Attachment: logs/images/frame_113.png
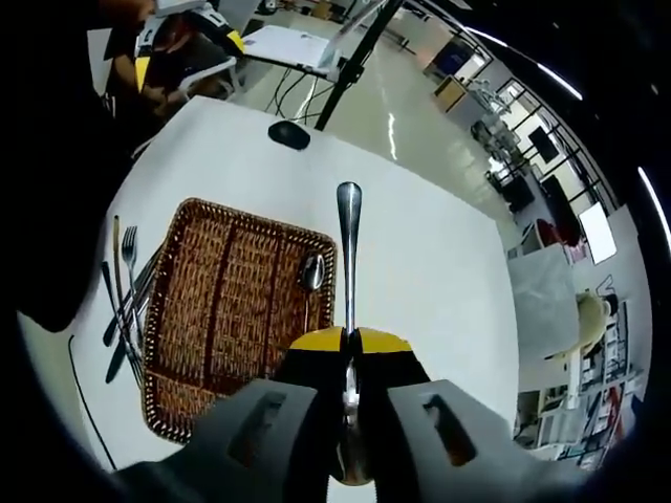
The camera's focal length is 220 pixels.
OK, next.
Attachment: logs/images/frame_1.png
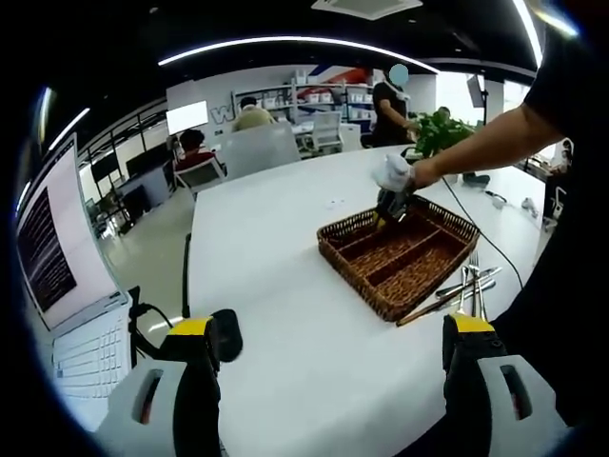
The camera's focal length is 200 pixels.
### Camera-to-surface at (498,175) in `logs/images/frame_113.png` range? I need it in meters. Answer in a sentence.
From the look of it, the surface at (498,175) in `logs/images/frame_113.png` is 3.64 m from the camera.

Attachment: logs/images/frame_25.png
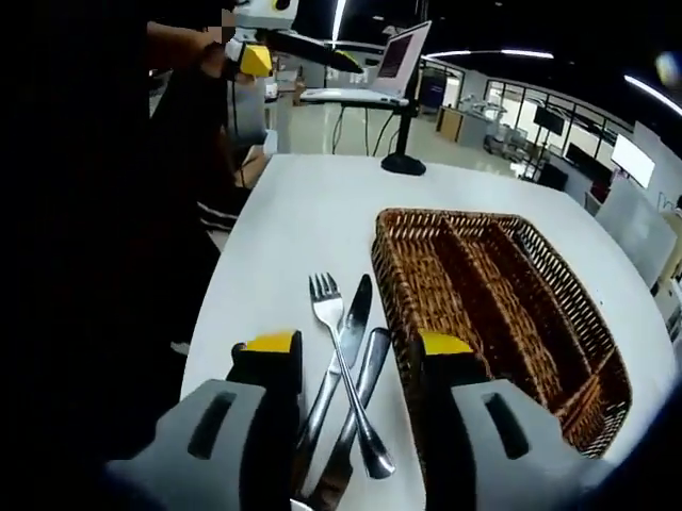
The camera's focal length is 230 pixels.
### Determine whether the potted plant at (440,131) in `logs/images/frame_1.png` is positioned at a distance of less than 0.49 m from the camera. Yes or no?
no

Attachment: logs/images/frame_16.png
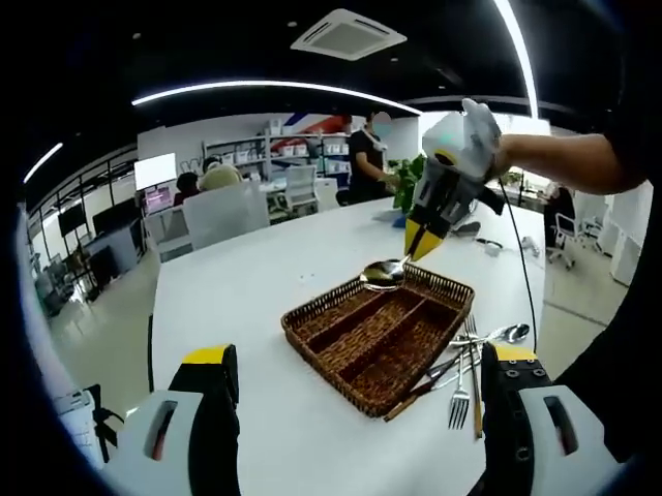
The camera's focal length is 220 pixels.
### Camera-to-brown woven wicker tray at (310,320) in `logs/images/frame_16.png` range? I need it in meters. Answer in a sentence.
Relative to the camera, the brown woven wicker tray at (310,320) in `logs/images/frame_16.png` sits at a depth of 0.45 m.

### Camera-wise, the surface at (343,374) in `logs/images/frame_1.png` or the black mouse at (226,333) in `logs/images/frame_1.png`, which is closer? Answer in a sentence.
The nearer to the camera, of the surface at (343,374) in `logs/images/frame_1.png` and the black mouse at (226,333) in `logs/images/frame_1.png`, is the surface at (343,374) in `logs/images/frame_1.png`.

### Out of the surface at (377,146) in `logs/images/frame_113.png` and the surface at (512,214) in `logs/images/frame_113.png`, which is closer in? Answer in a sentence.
Between the surface at (377,146) in `logs/images/frame_113.png` and the surface at (512,214) in `logs/images/frame_113.png`, the one more in the foreground is the surface at (377,146) in `logs/images/frame_113.png`.

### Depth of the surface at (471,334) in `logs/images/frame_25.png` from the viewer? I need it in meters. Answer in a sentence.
The camera's distance to the surface at (471,334) in `logs/images/frame_25.png` comes out to 0.18 m.

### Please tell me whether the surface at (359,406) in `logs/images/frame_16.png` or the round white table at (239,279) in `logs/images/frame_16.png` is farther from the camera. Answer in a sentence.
Between the surface at (359,406) in `logs/images/frame_16.png` and the round white table at (239,279) in `logs/images/frame_16.png`, the object deeper in the scene is the round white table at (239,279) in `logs/images/frame_16.png`.

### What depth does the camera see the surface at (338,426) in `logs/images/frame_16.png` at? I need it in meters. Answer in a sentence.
The surface at (338,426) in `logs/images/frame_16.png` is at a depth of 0.24 m.

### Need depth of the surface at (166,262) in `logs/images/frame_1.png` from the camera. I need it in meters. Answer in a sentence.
Along the camera's viewing axis, the surface at (166,262) in `logs/images/frame_1.png` is 1.79 m out.

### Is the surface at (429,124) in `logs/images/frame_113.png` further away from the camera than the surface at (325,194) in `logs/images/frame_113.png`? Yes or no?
yes

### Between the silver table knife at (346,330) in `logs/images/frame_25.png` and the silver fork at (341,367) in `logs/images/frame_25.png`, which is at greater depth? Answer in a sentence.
Between the silver table knife at (346,330) in `logs/images/frame_25.png` and the silver fork at (341,367) in `logs/images/frame_25.png`, the one lying at greater depth is the silver table knife.

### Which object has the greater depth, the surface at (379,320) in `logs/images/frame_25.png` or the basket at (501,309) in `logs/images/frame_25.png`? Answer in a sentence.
Between the surface at (379,320) in `logs/images/frame_25.png` and the basket at (501,309) in `logs/images/frame_25.png`, the greater distance from the camera belongs to the surface at (379,320) in `logs/images/frame_25.png`.

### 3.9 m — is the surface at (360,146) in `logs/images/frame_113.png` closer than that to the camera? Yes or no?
yes

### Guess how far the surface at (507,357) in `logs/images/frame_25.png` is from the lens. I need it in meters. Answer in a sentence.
The estimated depth of the surface at (507,357) in `logs/images/frame_25.png` from the camera is 0.13 m.

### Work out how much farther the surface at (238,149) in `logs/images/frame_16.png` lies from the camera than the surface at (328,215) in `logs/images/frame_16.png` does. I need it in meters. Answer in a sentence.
The distance from the camera to the surface at (238,149) in `logs/images/frame_16.png` minus the distance to the surface at (328,215) in `logs/images/frame_16.png` comes out to 3.55 m.

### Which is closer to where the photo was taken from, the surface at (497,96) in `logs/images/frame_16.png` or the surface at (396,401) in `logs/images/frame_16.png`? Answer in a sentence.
Of the surface at (497,96) in `logs/images/frame_16.png` and the surface at (396,401) in `logs/images/frame_16.png`, the one in front from the camera's view is the surface at (396,401) in `logs/images/frame_16.png`.

